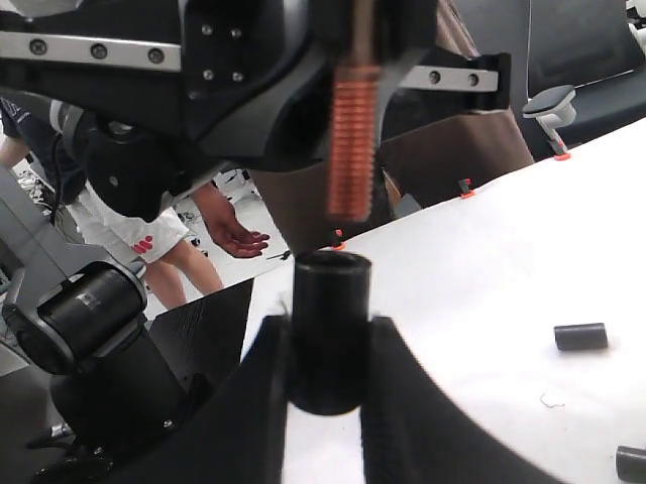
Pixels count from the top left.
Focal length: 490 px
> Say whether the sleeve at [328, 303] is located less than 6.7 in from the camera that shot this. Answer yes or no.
Yes
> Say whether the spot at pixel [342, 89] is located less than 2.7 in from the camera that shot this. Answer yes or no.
No
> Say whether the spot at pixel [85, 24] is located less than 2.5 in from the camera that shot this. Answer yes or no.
No
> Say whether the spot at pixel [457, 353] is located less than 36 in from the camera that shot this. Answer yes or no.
Yes
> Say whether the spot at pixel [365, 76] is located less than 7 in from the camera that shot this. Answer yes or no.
Yes
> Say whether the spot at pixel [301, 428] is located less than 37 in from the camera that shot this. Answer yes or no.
Yes
